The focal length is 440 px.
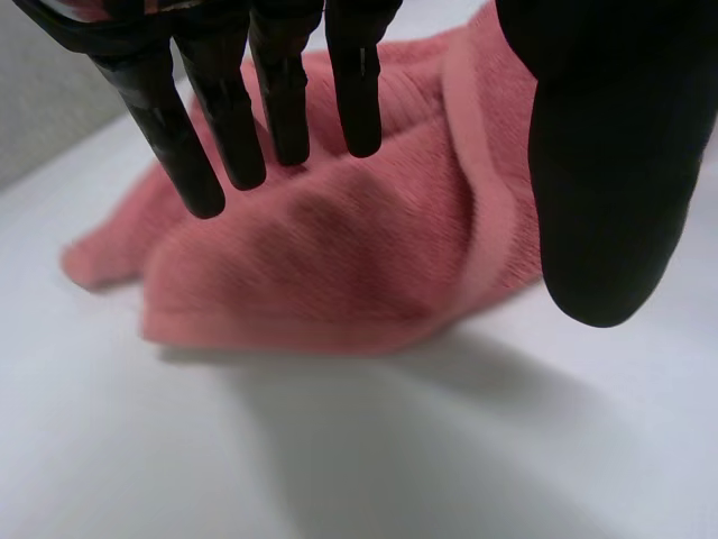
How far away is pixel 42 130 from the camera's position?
58.7 centimetres

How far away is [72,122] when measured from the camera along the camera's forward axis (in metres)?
0.605

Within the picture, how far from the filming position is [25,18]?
54.2 cm

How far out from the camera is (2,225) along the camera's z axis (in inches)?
18.07

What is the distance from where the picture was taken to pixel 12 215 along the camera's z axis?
0.476m

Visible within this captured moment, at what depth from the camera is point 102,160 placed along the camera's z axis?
52.8 cm

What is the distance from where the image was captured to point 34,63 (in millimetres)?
560

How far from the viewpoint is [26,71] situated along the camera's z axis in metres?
0.557
